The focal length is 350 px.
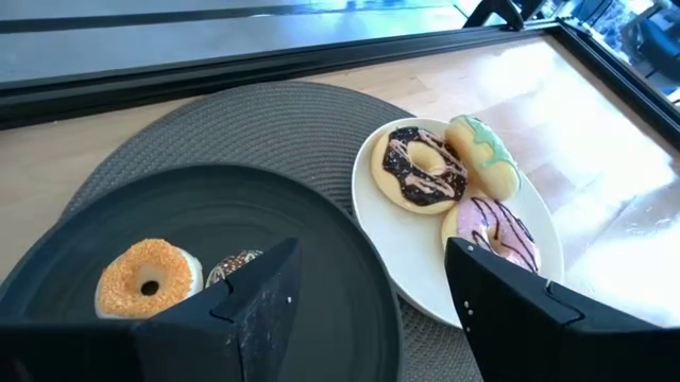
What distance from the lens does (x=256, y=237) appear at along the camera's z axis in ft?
0.71

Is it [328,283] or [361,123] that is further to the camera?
[361,123]

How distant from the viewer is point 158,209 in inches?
7.86

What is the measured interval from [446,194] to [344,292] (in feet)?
0.37

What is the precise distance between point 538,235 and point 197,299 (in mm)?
314

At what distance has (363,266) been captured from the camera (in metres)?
0.22

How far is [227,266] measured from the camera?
193mm

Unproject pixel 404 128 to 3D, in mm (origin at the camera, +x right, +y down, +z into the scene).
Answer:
(52, -56, 292)

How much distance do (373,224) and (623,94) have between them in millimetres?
601

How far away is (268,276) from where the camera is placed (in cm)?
7.6

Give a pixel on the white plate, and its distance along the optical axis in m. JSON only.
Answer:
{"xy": [426, 292], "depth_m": 0.234}

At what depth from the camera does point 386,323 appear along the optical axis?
205 millimetres

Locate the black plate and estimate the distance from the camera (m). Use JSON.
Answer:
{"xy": [318, 244], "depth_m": 0.225}

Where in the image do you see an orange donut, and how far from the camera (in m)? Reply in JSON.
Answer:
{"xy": [149, 278], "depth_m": 0.176}

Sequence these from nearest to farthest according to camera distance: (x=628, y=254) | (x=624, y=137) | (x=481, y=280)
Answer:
(x=481, y=280)
(x=628, y=254)
(x=624, y=137)

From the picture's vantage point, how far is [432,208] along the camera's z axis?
0.27 meters

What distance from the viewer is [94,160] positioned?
22.0 cm

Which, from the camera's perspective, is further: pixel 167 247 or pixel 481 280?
pixel 167 247

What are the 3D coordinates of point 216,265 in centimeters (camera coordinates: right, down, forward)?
(-7.4, 4.1, 19.9)

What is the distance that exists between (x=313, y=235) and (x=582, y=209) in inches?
12.67
